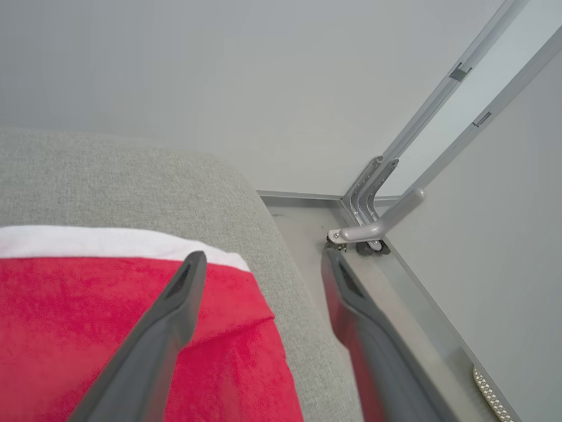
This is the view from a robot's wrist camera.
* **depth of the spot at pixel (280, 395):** 15.9 centimeters
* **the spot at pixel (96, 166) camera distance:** 22.5 centimeters
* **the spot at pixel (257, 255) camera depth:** 23.2 centimeters
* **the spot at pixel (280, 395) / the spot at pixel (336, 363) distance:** 5.3 centimeters
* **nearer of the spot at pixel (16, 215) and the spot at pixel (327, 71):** the spot at pixel (16, 215)
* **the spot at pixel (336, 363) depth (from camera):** 19.5 centimeters
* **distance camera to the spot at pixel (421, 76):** 63.0 centimeters
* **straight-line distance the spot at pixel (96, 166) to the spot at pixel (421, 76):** 64.2 centimeters
